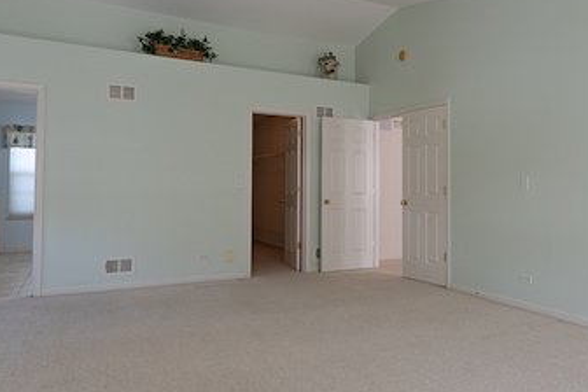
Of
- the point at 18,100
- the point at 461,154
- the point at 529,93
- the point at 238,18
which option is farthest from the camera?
the point at 18,100

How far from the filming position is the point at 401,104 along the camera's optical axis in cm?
625

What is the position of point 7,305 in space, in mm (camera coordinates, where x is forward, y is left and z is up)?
(4860, 2540, -1031)

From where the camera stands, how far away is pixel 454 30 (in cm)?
533

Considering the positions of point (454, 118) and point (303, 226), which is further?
point (303, 226)

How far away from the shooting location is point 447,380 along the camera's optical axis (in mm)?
2541

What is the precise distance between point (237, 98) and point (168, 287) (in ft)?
7.64

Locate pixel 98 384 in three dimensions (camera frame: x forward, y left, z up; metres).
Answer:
(2.73, 1.02, -1.02)

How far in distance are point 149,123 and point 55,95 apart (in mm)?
864

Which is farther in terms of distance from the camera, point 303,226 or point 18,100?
point 18,100

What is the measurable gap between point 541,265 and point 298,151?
3.60 metres

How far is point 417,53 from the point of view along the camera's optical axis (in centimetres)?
595

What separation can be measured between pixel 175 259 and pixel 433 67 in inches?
142

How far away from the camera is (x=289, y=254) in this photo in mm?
7166

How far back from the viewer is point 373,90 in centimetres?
690

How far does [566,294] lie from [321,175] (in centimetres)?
358

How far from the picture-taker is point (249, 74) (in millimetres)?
6307

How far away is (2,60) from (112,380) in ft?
12.3

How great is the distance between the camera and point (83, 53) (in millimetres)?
5584

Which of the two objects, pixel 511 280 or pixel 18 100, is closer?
pixel 511 280

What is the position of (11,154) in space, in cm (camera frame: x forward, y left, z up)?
(919, 454, 58)

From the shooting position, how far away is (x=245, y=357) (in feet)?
10.1

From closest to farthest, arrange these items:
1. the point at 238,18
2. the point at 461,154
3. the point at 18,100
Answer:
the point at 461,154, the point at 238,18, the point at 18,100
